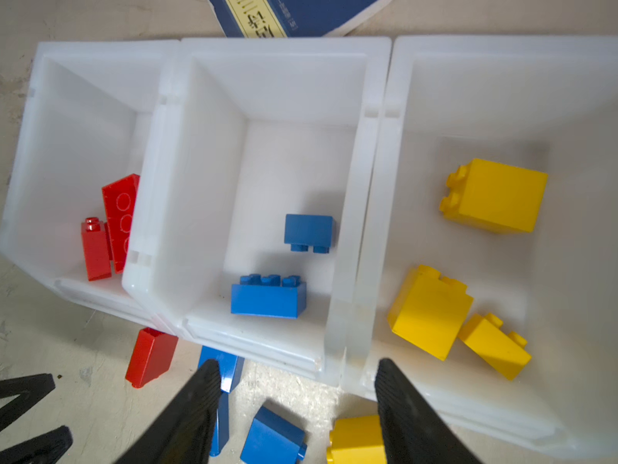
Between the point at (x=595, y=186) and the point at (x=537, y=331), the one lying at greater depth is the point at (x=537, y=331).
Between the point at (x=219, y=106) and the point at (x=591, y=395), the one lying at greater depth is the point at (x=219, y=106).
Between the point at (x=244, y=165) and the point at (x=515, y=70), the one lying at greater depth is the point at (x=244, y=165).
In this image, the depth of the point at (x=512, y=104) is roughly 14.4 centimetres.
The straight-line distance between the point at (x=515, y=70) and the point at (x=219, y=106) is 16.7 centimetres.
